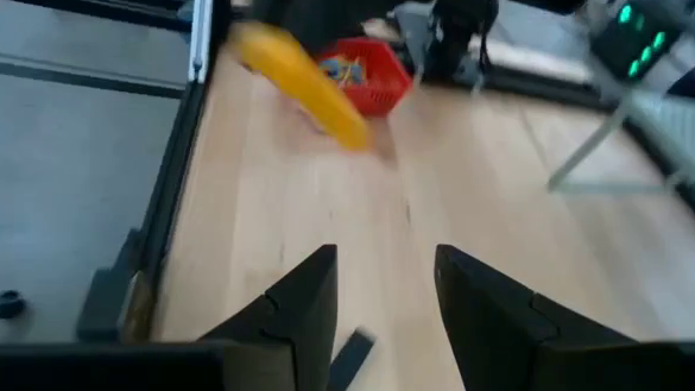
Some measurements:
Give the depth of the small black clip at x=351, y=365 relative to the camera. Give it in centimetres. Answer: 30.0 centimetres.
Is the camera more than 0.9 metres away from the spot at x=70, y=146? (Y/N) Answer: Y.
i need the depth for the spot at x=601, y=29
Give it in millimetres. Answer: 3347 millimetres.
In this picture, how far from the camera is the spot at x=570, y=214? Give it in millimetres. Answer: 505 millimetres.
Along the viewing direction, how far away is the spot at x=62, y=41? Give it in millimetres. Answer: 1718 millimetres.
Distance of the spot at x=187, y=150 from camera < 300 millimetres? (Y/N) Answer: N.
